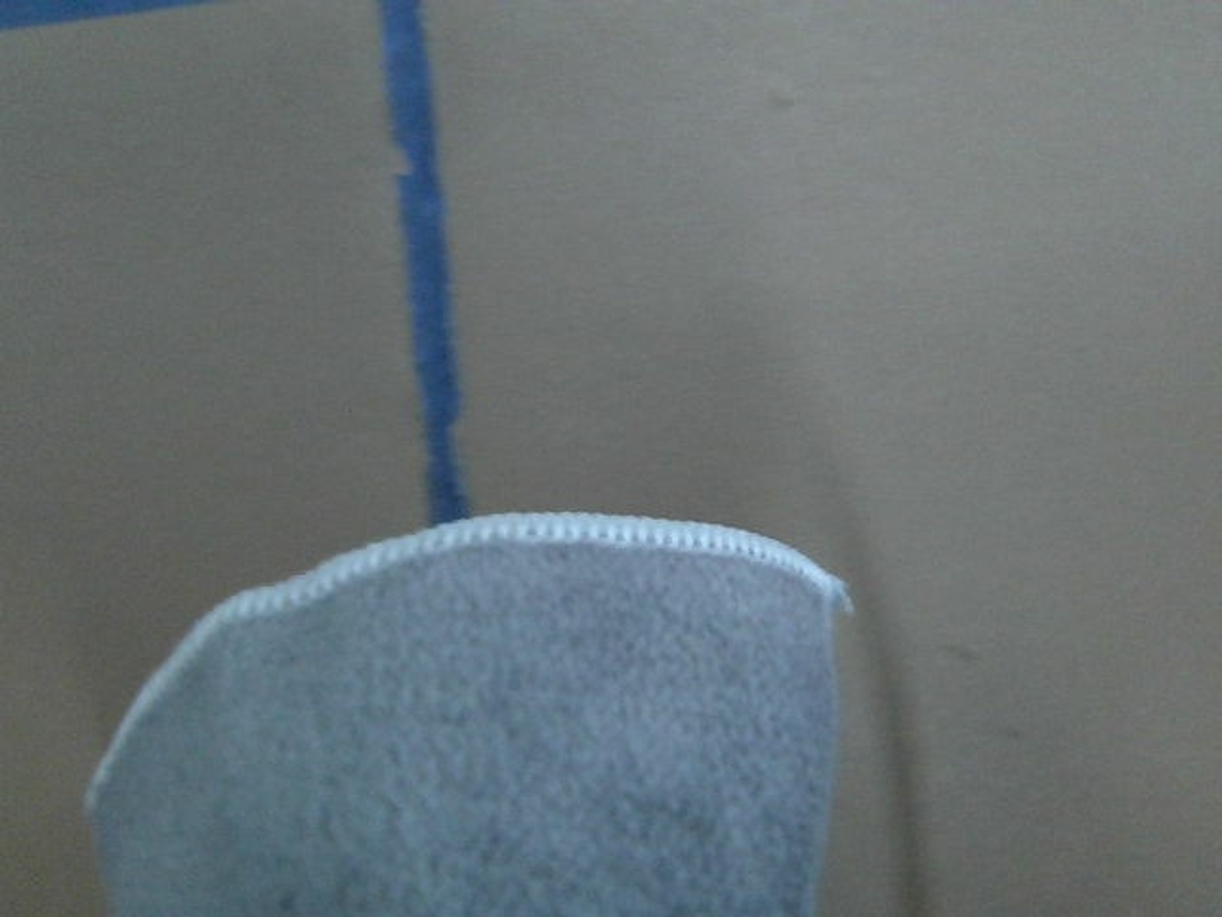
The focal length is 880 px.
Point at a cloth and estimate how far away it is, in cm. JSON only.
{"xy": [375, 791], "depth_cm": 13.5}
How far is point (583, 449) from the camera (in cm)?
19.1
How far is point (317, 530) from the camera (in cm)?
18.7
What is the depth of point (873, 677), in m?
0.195
